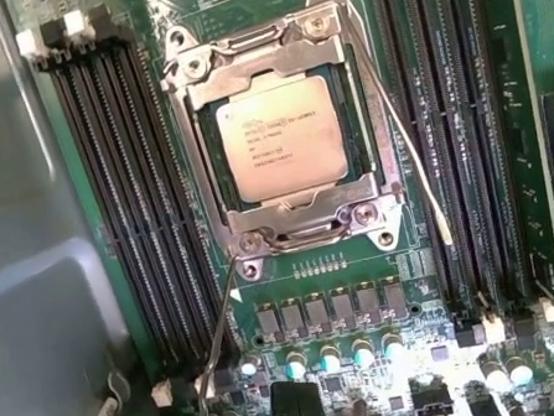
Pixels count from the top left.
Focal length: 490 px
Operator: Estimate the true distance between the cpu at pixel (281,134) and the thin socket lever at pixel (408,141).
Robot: Around 4.6 cm
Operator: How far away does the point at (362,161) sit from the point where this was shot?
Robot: Around 18.6 cm
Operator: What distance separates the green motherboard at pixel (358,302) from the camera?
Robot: Around 19.9 cm
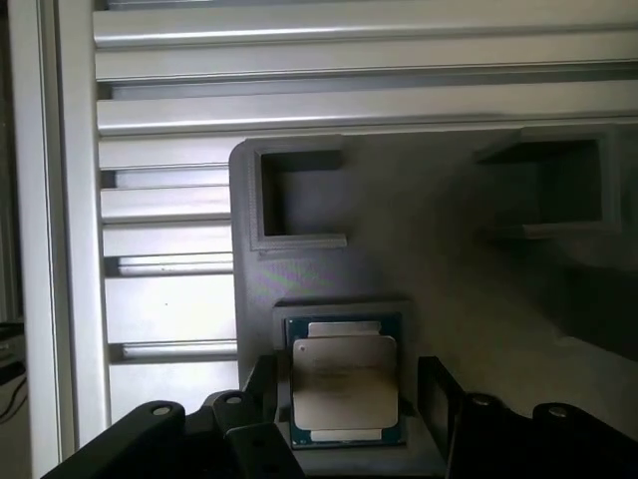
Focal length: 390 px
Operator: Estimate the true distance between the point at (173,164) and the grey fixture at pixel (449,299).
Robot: Around 13.4 cm
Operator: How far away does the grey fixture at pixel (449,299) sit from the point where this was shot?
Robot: Around 16.7 cm
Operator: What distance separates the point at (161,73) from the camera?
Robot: Around 17.3 cm
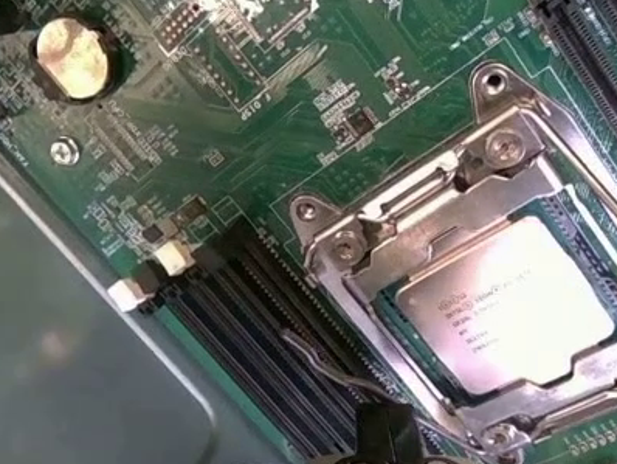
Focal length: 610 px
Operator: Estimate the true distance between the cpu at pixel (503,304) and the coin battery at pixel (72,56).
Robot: Around 12.5 cm
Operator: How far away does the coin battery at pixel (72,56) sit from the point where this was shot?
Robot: Around 15.6 cm
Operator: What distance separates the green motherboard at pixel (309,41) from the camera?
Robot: Around 14.4 cm
